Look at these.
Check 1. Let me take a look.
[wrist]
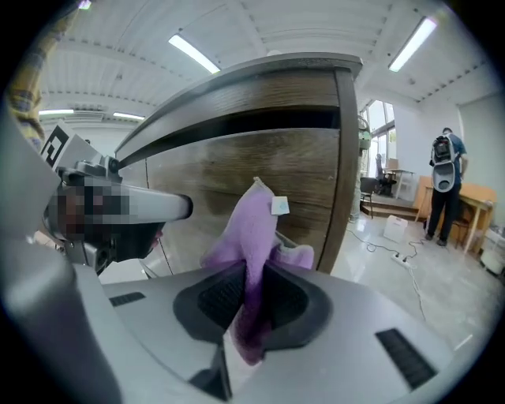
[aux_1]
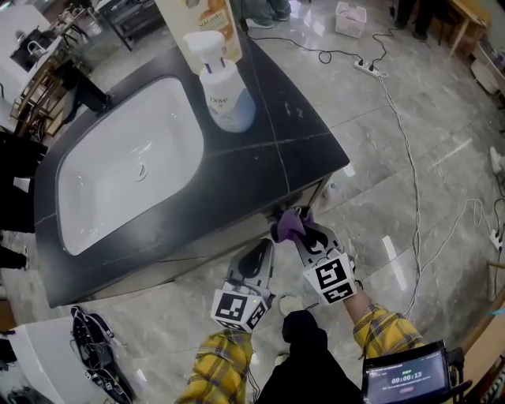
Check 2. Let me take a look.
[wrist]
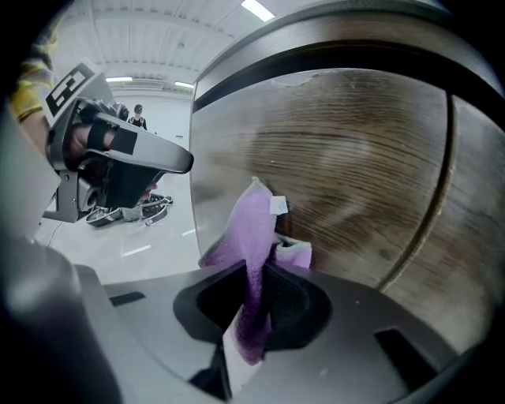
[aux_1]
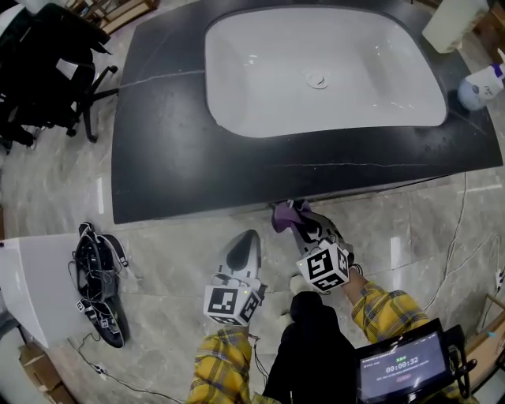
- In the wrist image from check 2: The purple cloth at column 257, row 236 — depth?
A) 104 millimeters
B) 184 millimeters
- A
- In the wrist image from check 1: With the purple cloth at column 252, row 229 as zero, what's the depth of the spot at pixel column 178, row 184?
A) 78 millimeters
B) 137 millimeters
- A
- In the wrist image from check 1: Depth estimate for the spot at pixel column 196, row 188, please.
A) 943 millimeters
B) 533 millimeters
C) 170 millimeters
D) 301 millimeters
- C
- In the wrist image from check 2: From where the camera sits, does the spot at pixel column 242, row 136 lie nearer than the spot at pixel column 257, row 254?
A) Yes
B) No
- B
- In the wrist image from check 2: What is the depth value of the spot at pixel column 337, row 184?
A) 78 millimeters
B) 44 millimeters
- A
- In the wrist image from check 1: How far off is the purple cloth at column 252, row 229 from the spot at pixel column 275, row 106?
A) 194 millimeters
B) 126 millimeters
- B
